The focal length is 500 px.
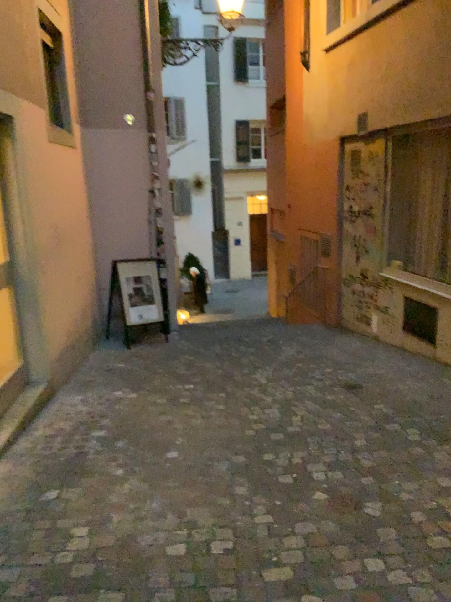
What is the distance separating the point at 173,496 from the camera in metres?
2.75

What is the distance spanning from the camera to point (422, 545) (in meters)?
2.19

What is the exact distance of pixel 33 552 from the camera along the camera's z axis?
90.4 inches

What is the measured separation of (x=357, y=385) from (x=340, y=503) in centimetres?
203

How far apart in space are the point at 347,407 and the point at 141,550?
2.22m

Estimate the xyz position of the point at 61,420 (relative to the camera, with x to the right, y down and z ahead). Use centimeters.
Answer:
(-130, 100, 397)

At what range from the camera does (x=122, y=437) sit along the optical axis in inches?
142

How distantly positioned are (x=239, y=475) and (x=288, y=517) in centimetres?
54

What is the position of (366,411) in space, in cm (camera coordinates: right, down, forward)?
(110, 91, 388)

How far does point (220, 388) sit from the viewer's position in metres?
4.69

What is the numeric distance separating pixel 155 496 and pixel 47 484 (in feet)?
2.26

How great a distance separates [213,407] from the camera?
13.8ft

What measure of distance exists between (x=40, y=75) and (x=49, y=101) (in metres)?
0.27

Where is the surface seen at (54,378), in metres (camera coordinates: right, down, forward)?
(-1.55, 0.77, 4.57)

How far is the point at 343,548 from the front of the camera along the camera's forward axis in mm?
2217

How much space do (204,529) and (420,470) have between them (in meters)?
1.31

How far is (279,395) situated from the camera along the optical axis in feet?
14.5

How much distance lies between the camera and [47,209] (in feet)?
14.8
